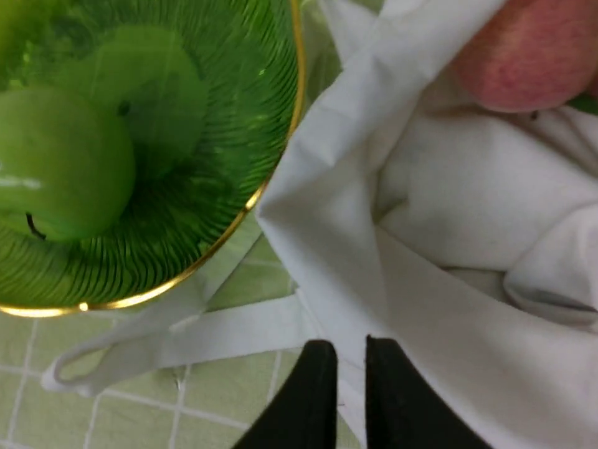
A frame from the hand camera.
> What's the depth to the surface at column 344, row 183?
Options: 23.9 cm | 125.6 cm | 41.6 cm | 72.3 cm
23.9 cm
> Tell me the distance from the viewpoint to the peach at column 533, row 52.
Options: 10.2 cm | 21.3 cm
21.3 cm
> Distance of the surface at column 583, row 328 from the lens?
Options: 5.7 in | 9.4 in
9.4 in
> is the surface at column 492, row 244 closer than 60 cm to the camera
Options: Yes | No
Yes
